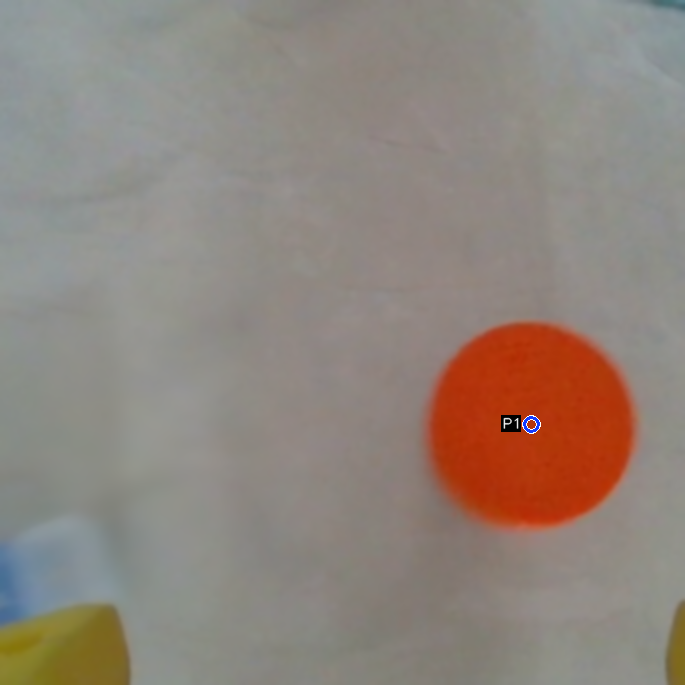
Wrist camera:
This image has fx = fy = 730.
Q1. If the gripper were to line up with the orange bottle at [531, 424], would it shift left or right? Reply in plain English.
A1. For the orange bottle at [531, 424], it's right.

